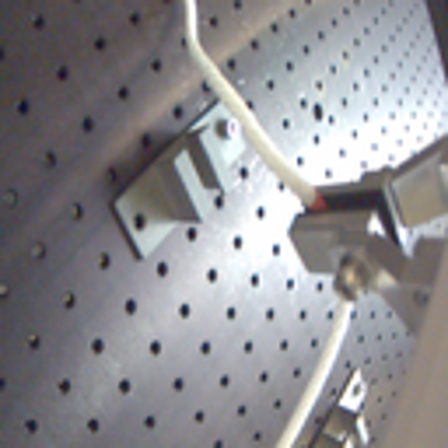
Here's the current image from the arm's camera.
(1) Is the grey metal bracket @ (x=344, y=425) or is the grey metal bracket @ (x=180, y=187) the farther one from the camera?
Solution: The grey metal bracket @ (x=344, y=425)
